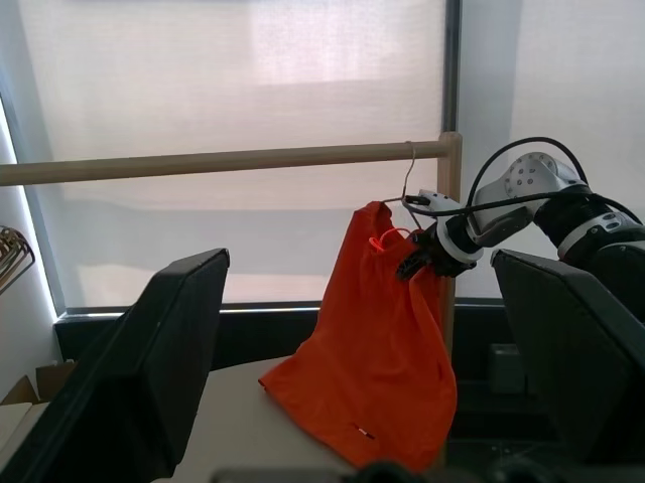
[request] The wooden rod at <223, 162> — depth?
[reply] 63.1 cm.
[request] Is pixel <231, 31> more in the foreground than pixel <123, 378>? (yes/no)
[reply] No.
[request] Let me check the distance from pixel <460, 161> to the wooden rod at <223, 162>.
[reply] 35.7 cm.
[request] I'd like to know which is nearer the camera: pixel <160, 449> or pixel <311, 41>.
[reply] Pixel <160, 449>.
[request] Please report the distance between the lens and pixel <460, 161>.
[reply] 53.6 cm.
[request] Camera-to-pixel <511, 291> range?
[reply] 10.0 cm.
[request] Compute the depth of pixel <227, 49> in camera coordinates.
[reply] 80.9 cm.
